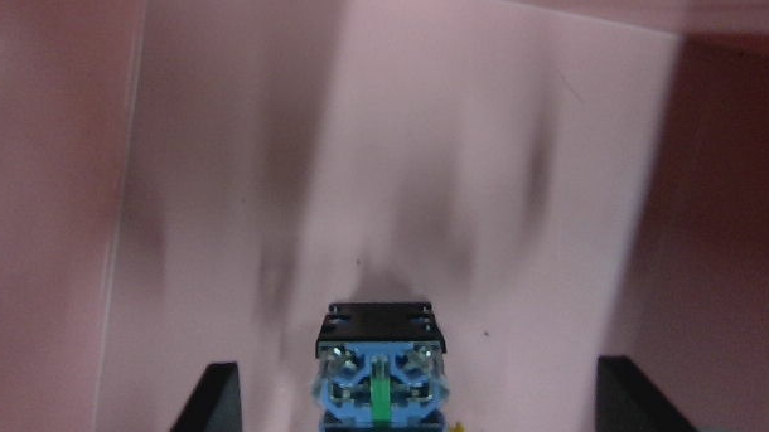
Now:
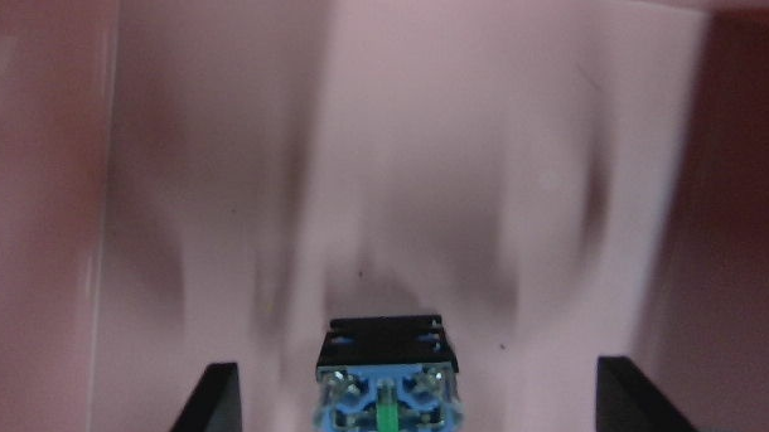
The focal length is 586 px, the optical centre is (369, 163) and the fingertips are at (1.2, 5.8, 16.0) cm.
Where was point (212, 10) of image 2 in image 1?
[232, 17]
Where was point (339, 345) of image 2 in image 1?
[338, 324]
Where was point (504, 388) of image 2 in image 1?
[487, 372]
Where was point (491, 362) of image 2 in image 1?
[475, 347]
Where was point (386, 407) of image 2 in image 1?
[379, 381]
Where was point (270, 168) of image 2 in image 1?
[279, 163]
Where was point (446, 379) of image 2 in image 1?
[435, 358]
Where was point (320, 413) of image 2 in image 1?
[319, 385]
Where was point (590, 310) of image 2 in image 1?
[568, 305]
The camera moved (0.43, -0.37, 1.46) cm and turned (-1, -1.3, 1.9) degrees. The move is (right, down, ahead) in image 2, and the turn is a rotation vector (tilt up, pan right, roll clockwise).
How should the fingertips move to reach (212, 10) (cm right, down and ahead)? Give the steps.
Match in image 1: (232, 17)
Lens distortion: small
Corrected for the turn = (232, 17) rotated by (1, 1.3, -1.9) degrees = (240, 11)
Parallax in x = 240 − 212 = 28 px
Pixels from centre = 240 − 369 = -129 px
Depth = (focal length × move right − pixels from centre × move ahead) / parallax = (586 × 0.43 − (-129) × 1.46) / 28 = (251.98 − (-188.34)) / 28 = 440.32 / 28 = 15.7 cm
Right of the camera = (x − centre x) × depth / focal length = (212 − 369) × 15.7 / 586 = -4.2 cm
Down from the camera = (y − centre y) × depth / focal length = (10 − 163) × 15.7 / 586 = -4.1 cm
Offset = (right, down, depth) − fingertips = (-4.2, -4.1, 15.7) − (1.2, 5.8, 16.0) = (-5.4, -9.9, -0.3) cm
Would the fingertips close on that exact spot? no
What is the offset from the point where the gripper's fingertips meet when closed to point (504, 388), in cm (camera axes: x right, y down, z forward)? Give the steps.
Match in image 1: (487, 372)
Lens distortion: small
Corrected for the turn = (487, 372) rotated by (1, 1.3, -1.9) degrees = (507, 357)
Parallax in y = 357 − 388 = -31 px
Pixels from centre = 357 − 163 = 194 px
Depth = (focal length × move down − pixels from centre × move ahead) / parallax = (586 × (-0.37) − 194 × 1.46) / (-31) = (-216.82 − 283.24) / (-31) = -500.06 / (-31) = 16.1 cm
Right of the camera = (x − centre x) × depth / focal length = (504 − 369) × 16.1 / 586 = 3.7 cm
Down from the camera = (y − centre y) × depth / focal length = (388 − 163) × 16.1 / 586 = 6.2 cm
Offset = (right, down, depth) − fingertips = (3.7, 6.2, 16.1) − (1.2, 5.8, 16.0) = (2.5, 0.4, 0.1) cm
Would the fingertips close on that exact spot? maybe
